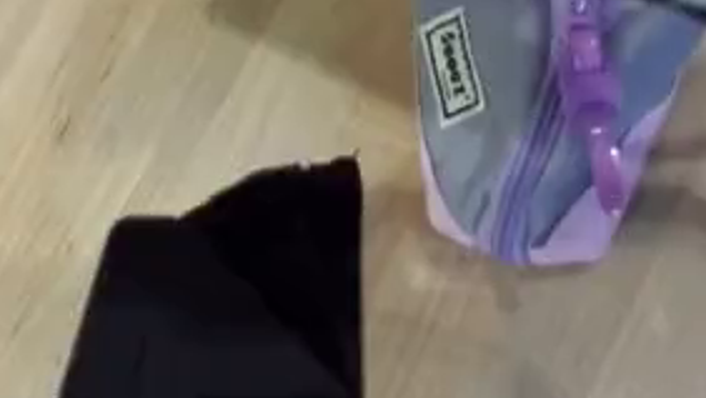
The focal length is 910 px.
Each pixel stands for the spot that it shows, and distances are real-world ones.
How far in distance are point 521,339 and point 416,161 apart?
80 millimetres

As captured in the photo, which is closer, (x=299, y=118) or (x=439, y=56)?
(x=439, y=56)

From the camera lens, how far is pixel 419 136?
36.9 cm

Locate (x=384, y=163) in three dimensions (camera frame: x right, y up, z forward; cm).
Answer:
(1.3, 1.5, 37.0)

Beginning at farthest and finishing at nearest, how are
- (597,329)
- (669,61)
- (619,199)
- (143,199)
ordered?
(143,199)
(597,329)
(619,199)
(669,61)

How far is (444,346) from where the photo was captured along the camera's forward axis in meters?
0.361

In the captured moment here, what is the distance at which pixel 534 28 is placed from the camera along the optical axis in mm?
286

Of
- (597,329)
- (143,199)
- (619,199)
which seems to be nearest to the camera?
(619,199)

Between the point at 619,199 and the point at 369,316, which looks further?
the point at 369,316

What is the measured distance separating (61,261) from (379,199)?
0.440 ft

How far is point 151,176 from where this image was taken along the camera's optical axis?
0.381 metres

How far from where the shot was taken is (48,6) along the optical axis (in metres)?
0.395

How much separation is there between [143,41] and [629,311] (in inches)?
8.96

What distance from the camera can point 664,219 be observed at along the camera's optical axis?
0.355m

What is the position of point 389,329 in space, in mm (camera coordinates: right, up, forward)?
(14, -50, 364)

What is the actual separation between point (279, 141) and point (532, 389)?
139 mm

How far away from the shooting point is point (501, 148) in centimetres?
30.0

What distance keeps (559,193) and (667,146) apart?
0.088 metres

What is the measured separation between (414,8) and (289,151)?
0.080 meters

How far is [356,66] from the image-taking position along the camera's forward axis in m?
0.376

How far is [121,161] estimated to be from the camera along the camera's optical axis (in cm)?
38.4

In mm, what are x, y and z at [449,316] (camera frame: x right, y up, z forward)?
(38, -45, 361)

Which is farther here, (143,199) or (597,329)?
(143,199)
